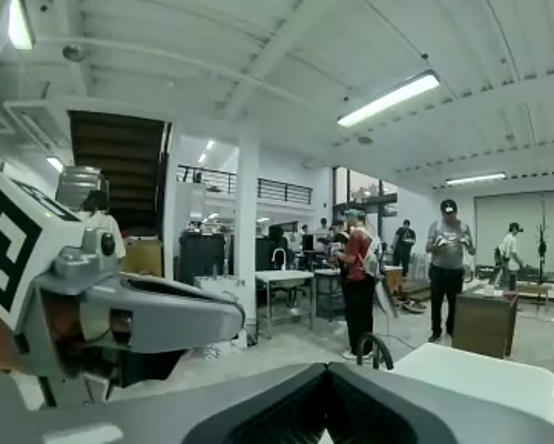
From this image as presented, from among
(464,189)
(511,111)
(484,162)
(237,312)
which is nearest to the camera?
(237,312)

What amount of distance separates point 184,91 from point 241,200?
4.693 feet

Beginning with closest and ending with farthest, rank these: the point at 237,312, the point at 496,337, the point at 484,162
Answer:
the point at 237,312 < the point at 496,337 < the point at 484,162

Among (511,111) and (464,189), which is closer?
(511,111)

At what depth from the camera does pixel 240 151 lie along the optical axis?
3.07 meters

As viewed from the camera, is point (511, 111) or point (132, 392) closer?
point (132, 392)

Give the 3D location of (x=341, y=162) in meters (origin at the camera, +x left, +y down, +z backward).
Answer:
(-1.078, -1.050, -3.833)

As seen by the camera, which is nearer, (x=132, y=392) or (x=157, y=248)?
(x=132, y=392)

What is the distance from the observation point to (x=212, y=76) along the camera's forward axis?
2244 millimetres

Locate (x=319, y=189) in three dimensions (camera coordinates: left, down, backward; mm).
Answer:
(-1059, -823, -5731)

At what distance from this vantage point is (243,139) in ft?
9.86

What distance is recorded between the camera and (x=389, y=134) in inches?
120.92

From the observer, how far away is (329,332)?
2.76 m

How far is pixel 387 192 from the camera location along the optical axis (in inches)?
191.90

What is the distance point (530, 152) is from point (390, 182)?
2653 mm

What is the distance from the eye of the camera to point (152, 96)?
250.0 centimetres

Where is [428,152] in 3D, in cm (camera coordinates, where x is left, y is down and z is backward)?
(-255.3, -127.2, -338.8)

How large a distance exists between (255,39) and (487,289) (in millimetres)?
2876

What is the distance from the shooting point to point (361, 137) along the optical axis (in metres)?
2.68

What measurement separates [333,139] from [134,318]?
377.1 cm

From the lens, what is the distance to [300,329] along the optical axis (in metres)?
2.90

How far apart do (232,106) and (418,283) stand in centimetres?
530.4

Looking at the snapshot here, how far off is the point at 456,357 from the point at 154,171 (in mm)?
3963
